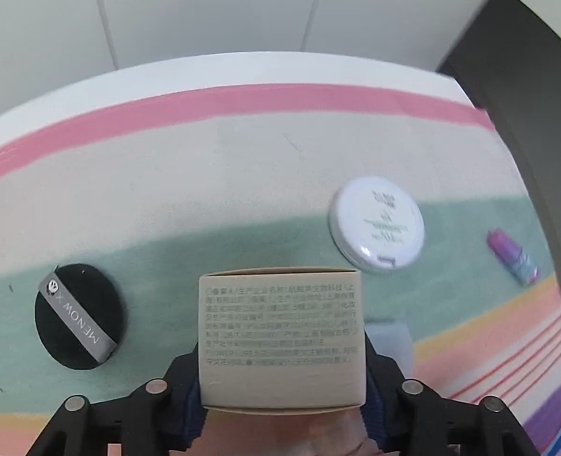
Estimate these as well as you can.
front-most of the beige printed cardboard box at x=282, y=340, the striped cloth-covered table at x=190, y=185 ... The beige printed cardboard box
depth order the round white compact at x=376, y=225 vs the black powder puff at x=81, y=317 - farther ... The round white compact
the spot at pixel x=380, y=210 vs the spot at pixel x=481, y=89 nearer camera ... The spot at pixel x=380, y=210
